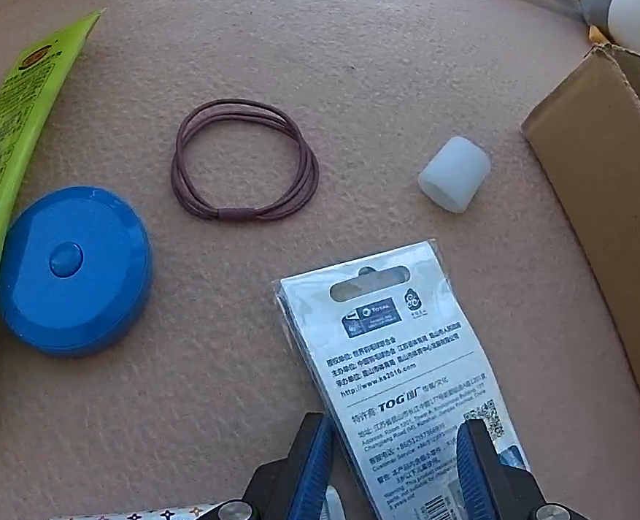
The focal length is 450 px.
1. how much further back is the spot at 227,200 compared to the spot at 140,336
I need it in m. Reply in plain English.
0.026 meters more distance.
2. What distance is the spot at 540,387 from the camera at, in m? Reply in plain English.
It's roughly 0.151 meters from the lens.
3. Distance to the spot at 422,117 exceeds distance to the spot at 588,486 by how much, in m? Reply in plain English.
Something like 0.059 meters.
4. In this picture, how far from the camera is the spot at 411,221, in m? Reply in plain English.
Maybe 0.169 meters.
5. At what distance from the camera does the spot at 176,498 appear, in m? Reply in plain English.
0.110 meters or so.
